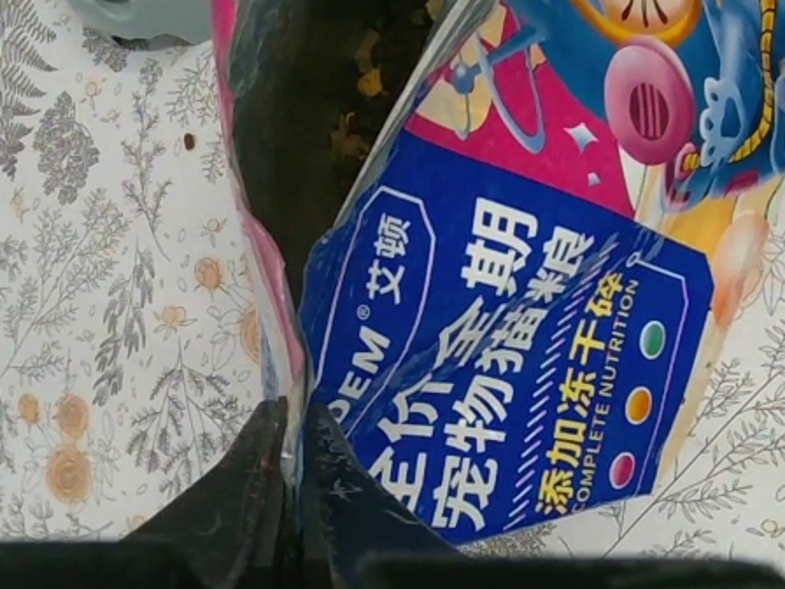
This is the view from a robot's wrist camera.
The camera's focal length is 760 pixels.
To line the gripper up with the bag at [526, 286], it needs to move 55 millimeters right.
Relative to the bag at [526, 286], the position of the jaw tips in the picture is lower.
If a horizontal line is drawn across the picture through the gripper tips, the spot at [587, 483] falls below it.
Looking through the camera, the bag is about 181 millimeters away.
